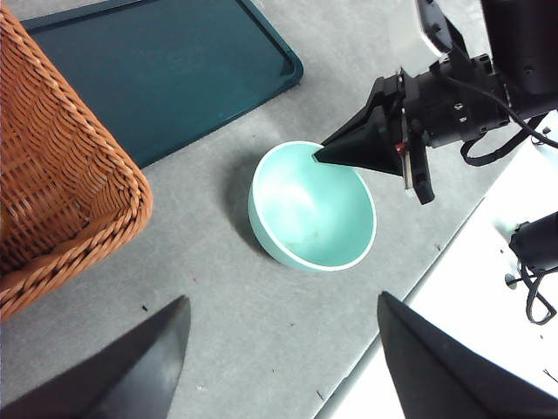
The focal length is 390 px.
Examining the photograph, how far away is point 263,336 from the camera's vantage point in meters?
0.329

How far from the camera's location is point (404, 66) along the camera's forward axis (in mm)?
270

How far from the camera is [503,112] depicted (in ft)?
0.898

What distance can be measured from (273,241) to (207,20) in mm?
275

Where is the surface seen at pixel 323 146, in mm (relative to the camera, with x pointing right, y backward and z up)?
(35, -363, 59)

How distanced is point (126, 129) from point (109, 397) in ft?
1.006

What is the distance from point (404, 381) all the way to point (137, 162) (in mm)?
294

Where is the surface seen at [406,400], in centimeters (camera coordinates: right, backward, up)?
(3.1, -10.1, -4.8)

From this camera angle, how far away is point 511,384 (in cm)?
7.3

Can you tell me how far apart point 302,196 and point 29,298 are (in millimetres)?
242

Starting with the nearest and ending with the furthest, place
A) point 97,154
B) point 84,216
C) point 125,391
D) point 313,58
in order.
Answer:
point 125,391, point 97,154, point 84,216, point 313,58

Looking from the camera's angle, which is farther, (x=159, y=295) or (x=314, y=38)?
(x=314, y=38)

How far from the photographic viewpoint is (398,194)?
0.460 m

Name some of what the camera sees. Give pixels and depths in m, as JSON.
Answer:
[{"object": "tray", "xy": [157, 71], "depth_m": 0.382}, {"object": "bowl", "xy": [312, 205], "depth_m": 0.392}, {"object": "basket", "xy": [52, 174], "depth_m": 0.298}]

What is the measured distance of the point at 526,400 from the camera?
0.069m

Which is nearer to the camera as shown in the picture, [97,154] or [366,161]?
[97,154]

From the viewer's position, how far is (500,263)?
0.483 m

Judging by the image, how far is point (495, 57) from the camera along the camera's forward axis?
0.255 m
